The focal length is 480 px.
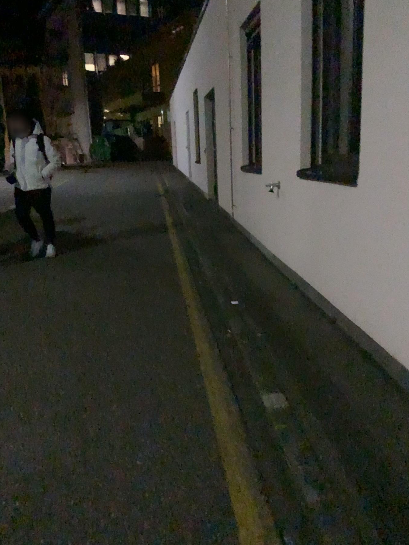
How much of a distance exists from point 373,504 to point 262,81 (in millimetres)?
3968

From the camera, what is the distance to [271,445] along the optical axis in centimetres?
224

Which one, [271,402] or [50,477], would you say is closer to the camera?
[50,477]

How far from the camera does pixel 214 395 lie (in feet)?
8.75

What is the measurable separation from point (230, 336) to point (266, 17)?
3013mm

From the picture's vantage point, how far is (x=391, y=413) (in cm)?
236

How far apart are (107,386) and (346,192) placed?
192 cm

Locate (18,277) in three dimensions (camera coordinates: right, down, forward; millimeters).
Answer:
(-1916, 47, 4976)

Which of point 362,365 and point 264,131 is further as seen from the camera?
point 264,131

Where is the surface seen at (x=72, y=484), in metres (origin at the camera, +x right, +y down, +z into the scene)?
(-0.54, 0.87, 2.01)

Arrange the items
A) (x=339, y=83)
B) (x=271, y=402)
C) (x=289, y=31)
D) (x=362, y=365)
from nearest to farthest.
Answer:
(x=271, y=402) < (x=362, y=365) < (x=339, y=83) < (x=289, y=31)

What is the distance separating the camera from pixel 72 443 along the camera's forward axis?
2286 millimetres

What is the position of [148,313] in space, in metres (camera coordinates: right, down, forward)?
(-0.46, 0.33, 3.92)

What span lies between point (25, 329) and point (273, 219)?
2560 mm

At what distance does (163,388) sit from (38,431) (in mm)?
708

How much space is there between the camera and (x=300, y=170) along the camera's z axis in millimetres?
3959

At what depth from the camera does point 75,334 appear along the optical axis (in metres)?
3.54

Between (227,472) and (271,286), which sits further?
(271,286)

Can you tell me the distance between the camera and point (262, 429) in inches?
93.4

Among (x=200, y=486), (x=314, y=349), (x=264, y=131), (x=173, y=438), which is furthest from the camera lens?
(x=264, y=131)

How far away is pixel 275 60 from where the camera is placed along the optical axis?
170 inches

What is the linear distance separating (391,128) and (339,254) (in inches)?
41.3

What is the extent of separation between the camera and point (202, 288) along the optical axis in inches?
175
